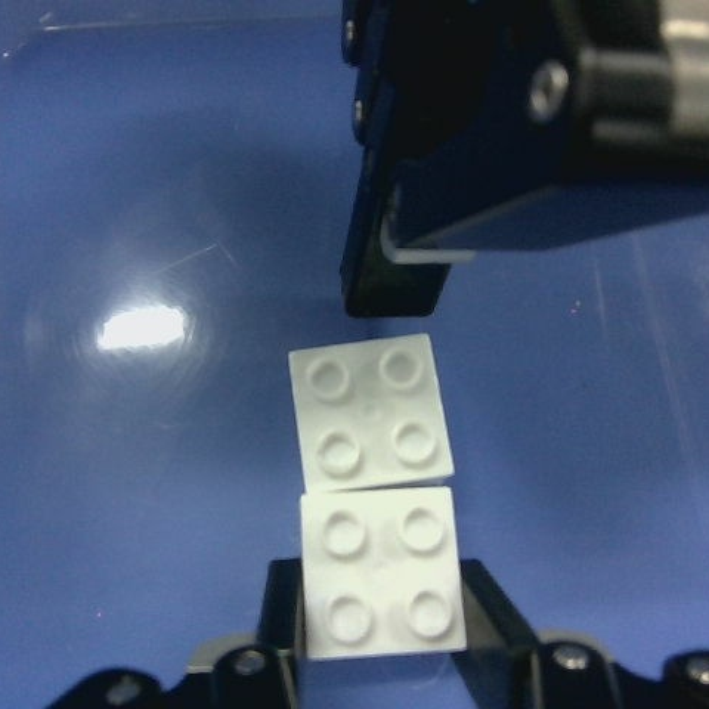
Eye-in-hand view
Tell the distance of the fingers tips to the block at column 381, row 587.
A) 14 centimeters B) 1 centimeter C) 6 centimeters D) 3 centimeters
D

